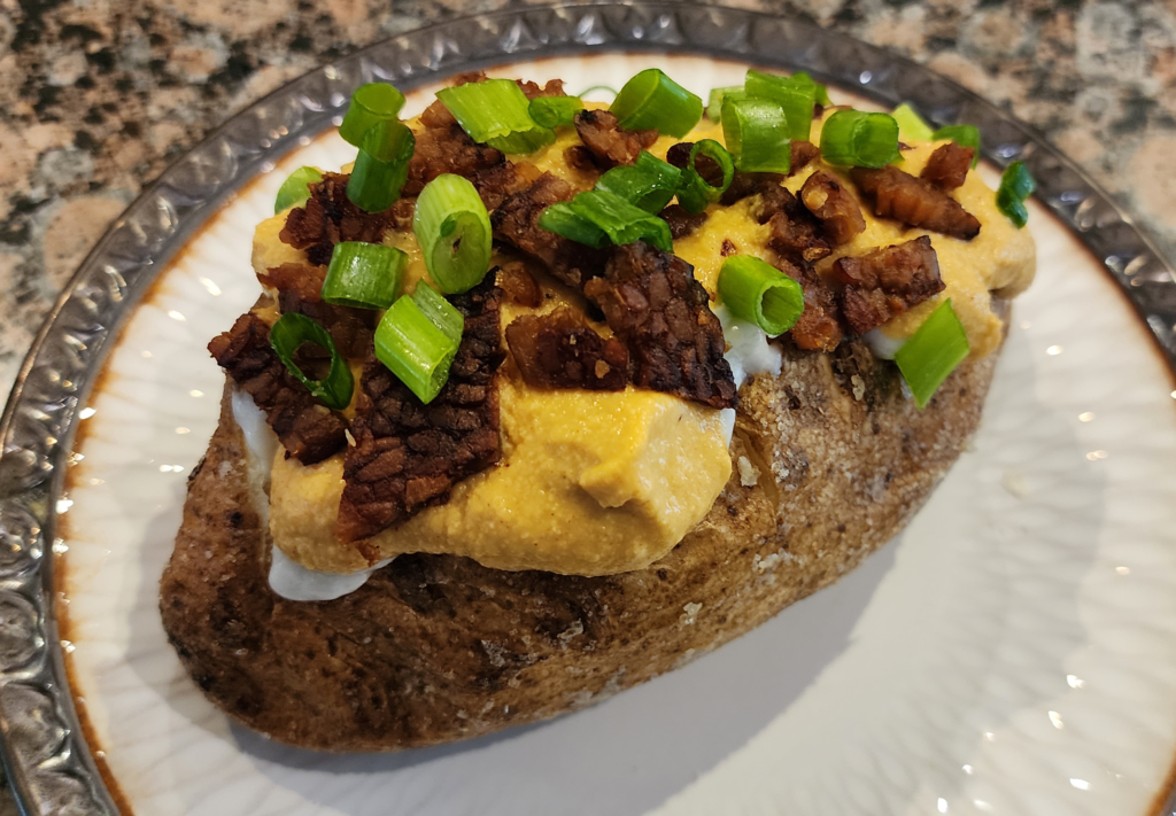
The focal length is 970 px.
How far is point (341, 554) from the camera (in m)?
0.123
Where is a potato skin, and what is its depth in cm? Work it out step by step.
Position in the image: (548, 620)
Edges: (195, 678), (972, 432)
Span in pixels = sqrt((972 - 195)^2 + (678 - 432)^2) = 815 px
Real span: about 12.0 cm
Depth = focal length * real span / span in pixels = 970 * 12.0 / 815 = 14.3 cm
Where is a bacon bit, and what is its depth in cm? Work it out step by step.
Position in the image: (420, 432)
Edges: (349, 539), (500, 293)
Span in pixels = sqrt((500 - 349)^2 + (539 - 293)^2) = 289 px
Real span: about 3.5 cm
Depth = focal length * real span / span in pixels = 970 * 3.5 / 289 = 11.7 cm
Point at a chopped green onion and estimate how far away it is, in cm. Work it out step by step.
Position in the image: (420, 340)
Edges: (420, 399), (424, 281)
Span in pixels = sqrt((424 - 420)^2 + (399 - 281)^2) = 118 px
Real span: about 1.5 cm
Depth = focal length * real span / span in pixels = 970 * 1.5 / 118 = 12.3 cm
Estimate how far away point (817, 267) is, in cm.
13.8
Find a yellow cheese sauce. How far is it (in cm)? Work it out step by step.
Position in the image: (618, 437)
Edges: (300, 561), (1023, 232)
Span in pixels = sqrt((1023 - 300)^2 + (561 - 232)^2) = 794 px
Real span: about 9.8 cm
Depth = focal length * real span / span in pixels = 970 * 9.8 / 794 = 12.0 cm
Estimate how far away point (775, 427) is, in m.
0.138
